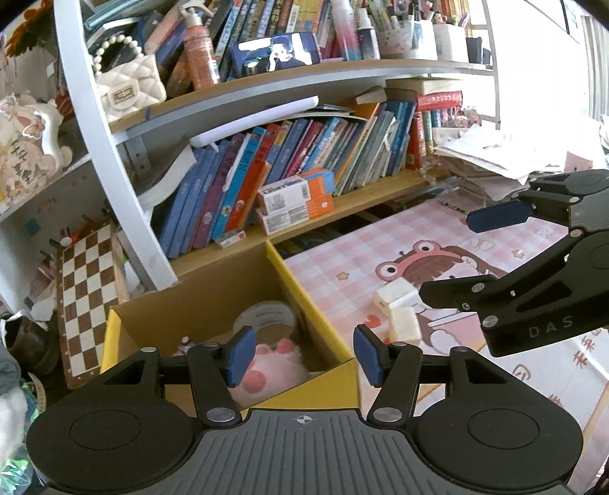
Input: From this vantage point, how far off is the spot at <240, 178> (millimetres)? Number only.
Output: 507
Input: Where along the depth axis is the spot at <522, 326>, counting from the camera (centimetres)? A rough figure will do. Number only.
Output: 8
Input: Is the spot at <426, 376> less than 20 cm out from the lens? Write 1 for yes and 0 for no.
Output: 1
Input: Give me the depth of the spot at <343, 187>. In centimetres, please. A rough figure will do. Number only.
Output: 61
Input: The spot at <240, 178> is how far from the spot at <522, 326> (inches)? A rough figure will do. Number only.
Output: 20
